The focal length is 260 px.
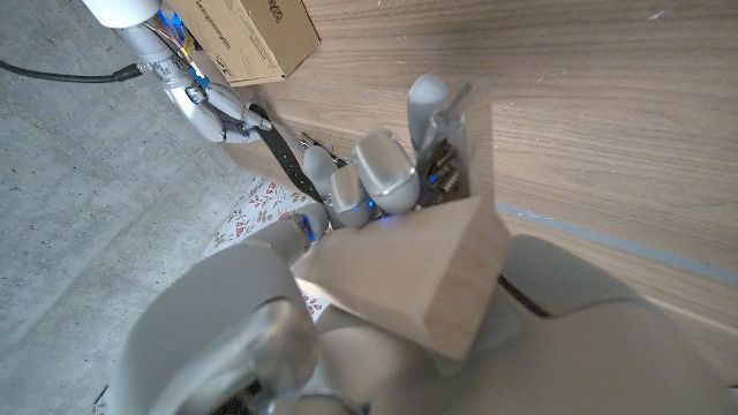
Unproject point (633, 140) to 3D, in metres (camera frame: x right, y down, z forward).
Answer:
(0.224, -0.056, 0.213)

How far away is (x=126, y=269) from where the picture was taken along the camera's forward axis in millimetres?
835

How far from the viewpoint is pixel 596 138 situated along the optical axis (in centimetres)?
22.8

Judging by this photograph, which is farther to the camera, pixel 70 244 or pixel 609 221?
pixel 70 244

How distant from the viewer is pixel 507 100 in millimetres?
244

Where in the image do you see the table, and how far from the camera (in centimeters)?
(600, 104), 20.6 centimeters

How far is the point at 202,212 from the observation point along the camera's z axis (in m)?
0.984

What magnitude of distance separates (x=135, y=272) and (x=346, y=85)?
96.3 centimetres

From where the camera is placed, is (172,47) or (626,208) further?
(172,47)

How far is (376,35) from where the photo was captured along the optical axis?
0.267m

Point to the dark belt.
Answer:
(283, 161)

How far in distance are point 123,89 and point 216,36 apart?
0.649 meters

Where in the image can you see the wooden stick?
(416, 277)

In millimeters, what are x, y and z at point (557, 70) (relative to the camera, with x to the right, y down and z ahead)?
(155, -105, 205)

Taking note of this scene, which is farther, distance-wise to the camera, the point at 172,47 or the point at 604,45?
the point at 172,47

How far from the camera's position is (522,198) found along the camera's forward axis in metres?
0.330

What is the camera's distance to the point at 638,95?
0.620ft

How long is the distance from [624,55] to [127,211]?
110.4 centimetres

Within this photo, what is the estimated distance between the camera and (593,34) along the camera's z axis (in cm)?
17.7

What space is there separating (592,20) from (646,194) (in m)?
0.166

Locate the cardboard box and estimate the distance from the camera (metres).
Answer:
(249, 34), 0.269 metres
